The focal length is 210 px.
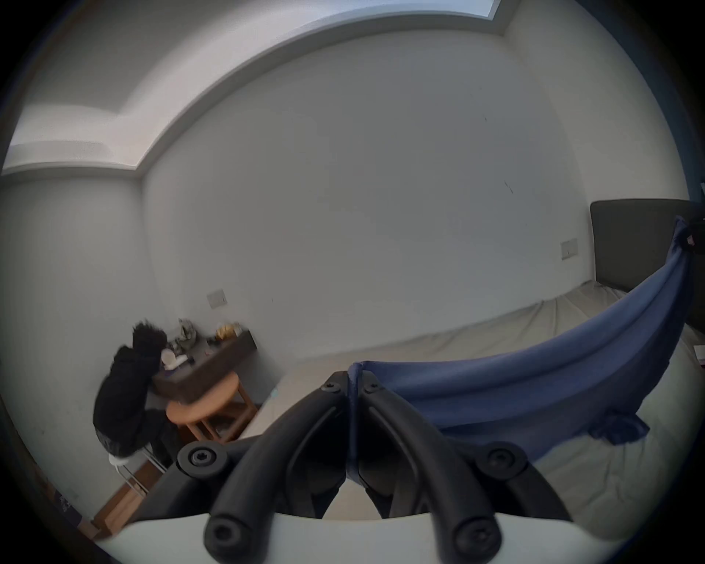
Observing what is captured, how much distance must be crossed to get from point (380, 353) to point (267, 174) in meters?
1.093

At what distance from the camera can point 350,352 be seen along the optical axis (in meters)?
1.078

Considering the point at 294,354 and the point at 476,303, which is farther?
the point at 294,354

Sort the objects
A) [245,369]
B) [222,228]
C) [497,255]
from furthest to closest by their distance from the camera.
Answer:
[245,369]
[222,228]
[497,255]

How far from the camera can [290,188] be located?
37.39 inches

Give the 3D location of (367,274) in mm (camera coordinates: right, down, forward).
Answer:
(67, -42, 989)

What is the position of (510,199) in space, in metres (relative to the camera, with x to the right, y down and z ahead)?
(0.785, -0.418, 0.791)

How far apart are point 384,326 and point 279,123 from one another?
1.238m

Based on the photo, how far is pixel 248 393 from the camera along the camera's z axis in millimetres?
1350

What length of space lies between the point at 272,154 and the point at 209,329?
4.076 feet

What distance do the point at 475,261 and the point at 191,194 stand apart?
1.755 m

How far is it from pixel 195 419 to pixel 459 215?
4.815 feet

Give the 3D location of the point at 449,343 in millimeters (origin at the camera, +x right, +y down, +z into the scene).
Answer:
(446, 281, 872)

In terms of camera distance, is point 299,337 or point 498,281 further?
point 299,337

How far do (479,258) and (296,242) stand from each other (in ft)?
2.973

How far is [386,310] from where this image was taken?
3.334ft

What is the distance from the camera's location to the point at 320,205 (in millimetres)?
949

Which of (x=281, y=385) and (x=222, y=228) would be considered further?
(x=222, y=228)

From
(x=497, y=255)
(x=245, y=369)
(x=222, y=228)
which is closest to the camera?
(x=497, y=255)

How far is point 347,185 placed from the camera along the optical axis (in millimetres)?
908

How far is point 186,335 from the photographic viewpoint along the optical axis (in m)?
1.102

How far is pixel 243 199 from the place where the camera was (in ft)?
3.283

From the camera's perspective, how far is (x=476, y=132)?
2.440ft
